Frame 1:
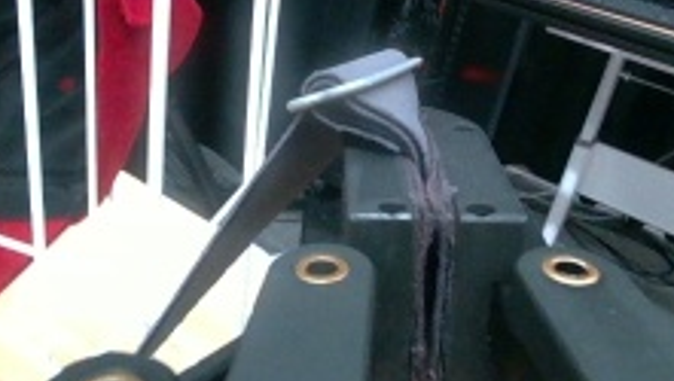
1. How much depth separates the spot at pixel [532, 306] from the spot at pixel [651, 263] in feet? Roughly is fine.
6
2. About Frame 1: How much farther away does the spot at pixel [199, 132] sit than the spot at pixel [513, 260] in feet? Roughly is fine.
6
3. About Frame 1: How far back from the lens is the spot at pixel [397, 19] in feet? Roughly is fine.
7
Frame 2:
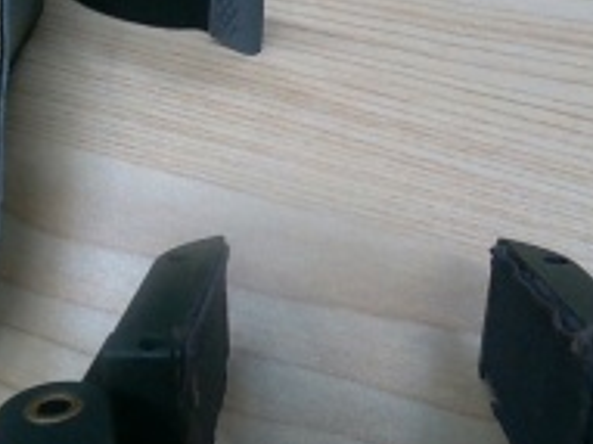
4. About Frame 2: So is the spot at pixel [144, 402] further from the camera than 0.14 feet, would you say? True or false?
True
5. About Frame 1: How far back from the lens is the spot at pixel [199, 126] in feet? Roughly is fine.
6
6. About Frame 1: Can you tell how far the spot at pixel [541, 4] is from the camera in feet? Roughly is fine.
3
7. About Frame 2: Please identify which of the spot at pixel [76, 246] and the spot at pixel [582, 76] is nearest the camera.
spot at pixel [76, 246]
